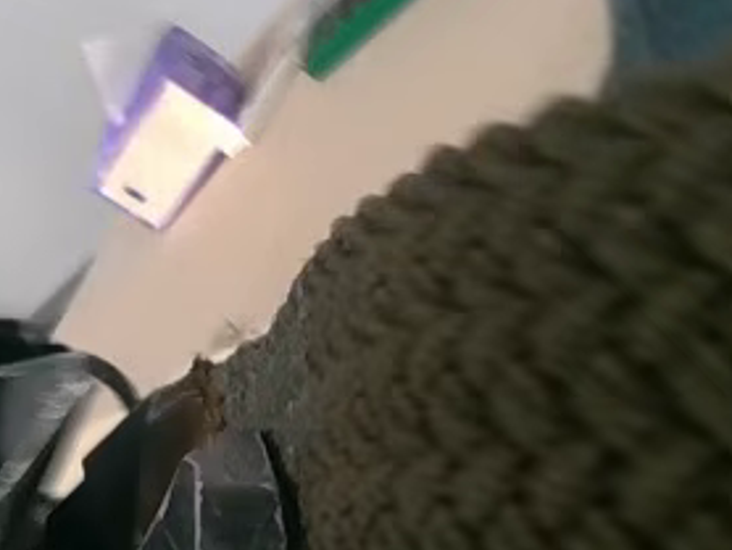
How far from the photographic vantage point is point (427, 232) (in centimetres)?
6.9

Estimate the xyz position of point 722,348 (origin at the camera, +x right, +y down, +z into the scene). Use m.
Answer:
(0.019, 0.004, 0.058)

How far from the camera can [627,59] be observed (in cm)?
32.4

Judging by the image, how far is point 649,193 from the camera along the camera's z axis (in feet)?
0.21

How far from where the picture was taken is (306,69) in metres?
0.62

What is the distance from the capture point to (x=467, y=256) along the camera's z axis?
66 millimetres

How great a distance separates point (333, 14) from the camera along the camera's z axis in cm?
60.1

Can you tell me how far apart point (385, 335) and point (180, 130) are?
2.087ft

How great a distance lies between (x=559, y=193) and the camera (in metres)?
0.07

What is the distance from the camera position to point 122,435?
6.53 inches

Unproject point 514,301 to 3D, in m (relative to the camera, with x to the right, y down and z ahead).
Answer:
(0.009, 0.002, 0.064)

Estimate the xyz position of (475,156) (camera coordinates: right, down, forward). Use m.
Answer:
(0.007, -0.007, 0.070)

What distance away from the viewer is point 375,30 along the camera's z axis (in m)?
0.57
